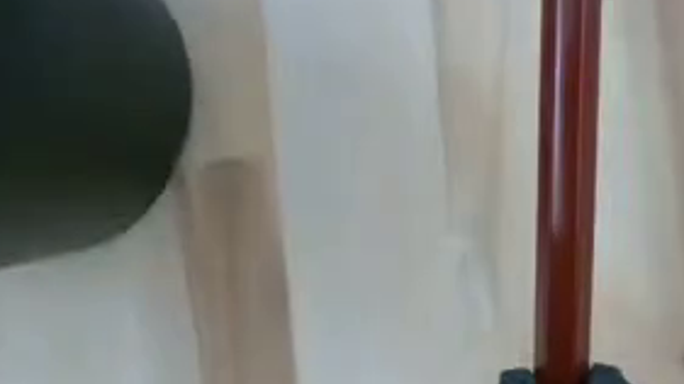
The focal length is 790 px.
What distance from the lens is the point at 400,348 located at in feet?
0.646

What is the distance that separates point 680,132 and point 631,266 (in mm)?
34

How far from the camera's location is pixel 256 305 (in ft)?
0.699

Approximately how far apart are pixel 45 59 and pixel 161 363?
9.4 centimetres

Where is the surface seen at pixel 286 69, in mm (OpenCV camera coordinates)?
(-13, -32, 217)

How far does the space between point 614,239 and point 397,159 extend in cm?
5.8

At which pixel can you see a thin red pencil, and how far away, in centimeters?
(568, 93), 9.5 centimeters

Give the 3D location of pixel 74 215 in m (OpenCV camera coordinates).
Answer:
(-0.059, 0.006, 0.191)

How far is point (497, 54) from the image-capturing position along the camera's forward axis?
195mm

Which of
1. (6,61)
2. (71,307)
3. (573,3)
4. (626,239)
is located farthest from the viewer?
(71,307)

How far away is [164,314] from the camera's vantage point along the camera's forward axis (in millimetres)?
223

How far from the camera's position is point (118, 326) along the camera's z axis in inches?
8.97

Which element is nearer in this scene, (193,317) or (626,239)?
(626,239)

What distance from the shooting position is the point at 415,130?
0.201 meters

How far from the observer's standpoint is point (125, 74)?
0.624 feet

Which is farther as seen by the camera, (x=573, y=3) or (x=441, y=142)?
(x=441, y=142)

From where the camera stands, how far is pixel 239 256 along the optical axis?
0.216 m

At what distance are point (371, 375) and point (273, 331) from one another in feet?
0.095
